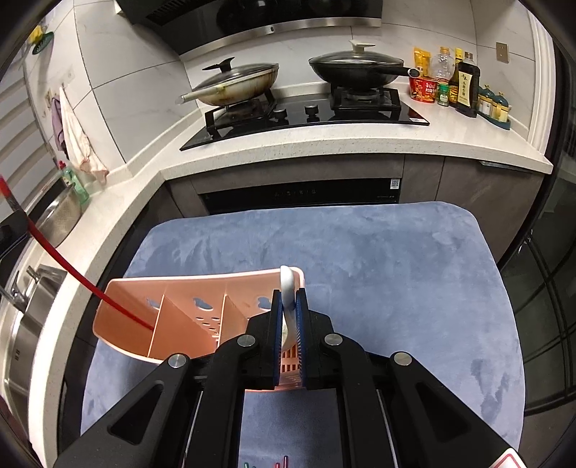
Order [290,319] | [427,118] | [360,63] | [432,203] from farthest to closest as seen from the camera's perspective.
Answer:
1. [427,118]
2. [360,63]
3. [432,203]
4. [290,319]

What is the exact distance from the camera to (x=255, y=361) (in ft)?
0.23

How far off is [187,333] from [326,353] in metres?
0.16

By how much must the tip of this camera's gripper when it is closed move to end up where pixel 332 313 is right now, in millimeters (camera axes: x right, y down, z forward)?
(52, 50, 131)

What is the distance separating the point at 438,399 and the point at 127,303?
0.24 m

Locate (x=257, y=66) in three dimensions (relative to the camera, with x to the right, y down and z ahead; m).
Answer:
(-0.106, -0.575, 0.560)

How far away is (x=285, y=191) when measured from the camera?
0.60 metres

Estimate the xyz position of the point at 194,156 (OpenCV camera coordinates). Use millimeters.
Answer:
(-267, -240, 553)

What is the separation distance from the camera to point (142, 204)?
0.50m

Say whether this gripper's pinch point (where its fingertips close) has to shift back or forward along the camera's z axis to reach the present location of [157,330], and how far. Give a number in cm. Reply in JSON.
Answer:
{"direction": "forward", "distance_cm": 2.2}

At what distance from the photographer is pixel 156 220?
0.57m

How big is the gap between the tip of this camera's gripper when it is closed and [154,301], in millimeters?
140

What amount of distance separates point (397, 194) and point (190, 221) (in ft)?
1.74

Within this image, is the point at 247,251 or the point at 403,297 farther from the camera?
the point at 247,251

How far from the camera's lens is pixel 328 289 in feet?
0.93

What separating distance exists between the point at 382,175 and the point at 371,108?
0.798 ft

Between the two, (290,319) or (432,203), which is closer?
(290,319)

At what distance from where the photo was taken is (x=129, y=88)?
484 mm

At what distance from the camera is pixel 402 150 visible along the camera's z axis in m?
0.45

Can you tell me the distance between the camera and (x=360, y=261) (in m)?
0.30

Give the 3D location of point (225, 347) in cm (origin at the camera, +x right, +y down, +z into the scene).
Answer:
(-2.3, 3.7, 7.1)

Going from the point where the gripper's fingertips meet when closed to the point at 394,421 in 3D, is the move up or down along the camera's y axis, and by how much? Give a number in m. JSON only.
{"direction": "down", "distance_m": 0.022}

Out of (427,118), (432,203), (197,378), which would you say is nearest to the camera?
(197,378)

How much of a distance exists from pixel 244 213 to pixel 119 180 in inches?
21.91

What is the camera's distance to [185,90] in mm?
808

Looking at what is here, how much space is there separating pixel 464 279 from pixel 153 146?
949 mm

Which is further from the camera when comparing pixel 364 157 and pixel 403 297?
pixel 364 157
